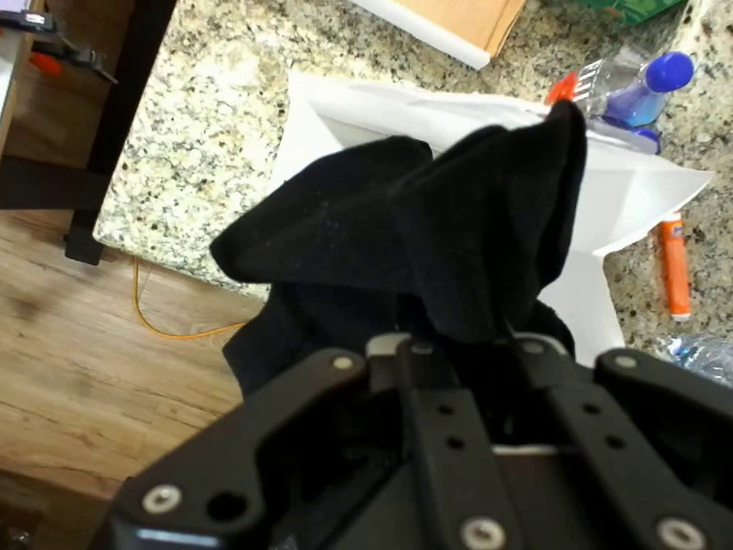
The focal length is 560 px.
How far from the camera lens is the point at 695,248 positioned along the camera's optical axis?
1.818 ft

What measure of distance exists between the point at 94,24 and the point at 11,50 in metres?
0.80

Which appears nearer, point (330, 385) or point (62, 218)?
point (330, 385)

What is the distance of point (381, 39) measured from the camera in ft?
1.97

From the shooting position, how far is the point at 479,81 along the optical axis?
62.1cm

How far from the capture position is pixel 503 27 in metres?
0.60

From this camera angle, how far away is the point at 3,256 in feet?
4.49

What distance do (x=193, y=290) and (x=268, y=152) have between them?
0.94m

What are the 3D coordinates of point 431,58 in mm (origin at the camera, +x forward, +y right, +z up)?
(611, 69, 235)

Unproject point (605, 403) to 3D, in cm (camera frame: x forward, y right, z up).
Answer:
(10.1, 4.3, -2.3)

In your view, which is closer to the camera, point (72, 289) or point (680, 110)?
point (680, 110)

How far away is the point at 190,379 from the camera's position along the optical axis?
1.47 metres

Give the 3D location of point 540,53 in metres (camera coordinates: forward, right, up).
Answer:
(0.628, 0.193, 0.246)

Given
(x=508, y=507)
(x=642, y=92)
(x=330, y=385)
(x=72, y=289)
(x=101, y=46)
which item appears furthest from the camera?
(x=72, y=289)

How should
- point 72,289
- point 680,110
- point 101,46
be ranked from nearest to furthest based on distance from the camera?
point 680,110
point 101,46
point 72,289

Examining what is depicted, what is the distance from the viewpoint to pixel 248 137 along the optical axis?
1.939ft

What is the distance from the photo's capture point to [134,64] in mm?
1261

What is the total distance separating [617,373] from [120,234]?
22.08 inches

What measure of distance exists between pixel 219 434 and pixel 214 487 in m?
0.01

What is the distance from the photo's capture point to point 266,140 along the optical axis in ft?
1.95

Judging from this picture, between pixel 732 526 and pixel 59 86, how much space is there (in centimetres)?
156.0

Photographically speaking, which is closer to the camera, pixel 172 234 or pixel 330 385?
pixel 330 385

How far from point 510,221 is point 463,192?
0.01m
